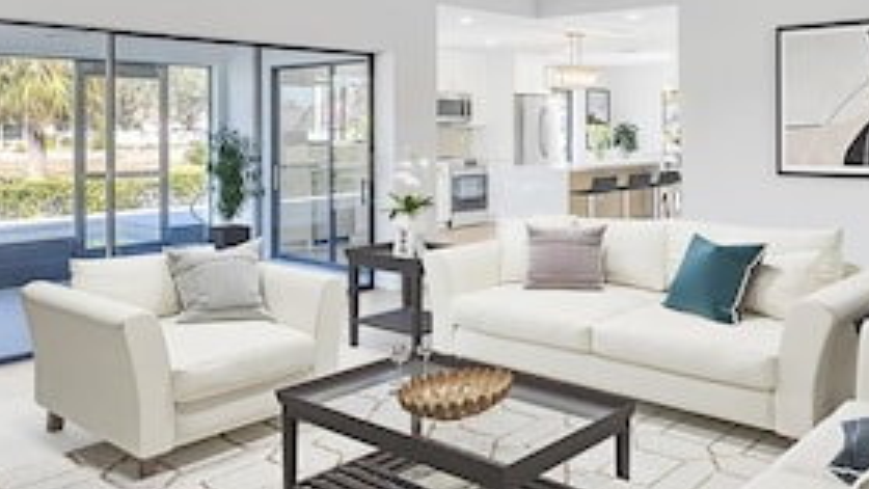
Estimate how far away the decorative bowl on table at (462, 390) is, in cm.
317.6
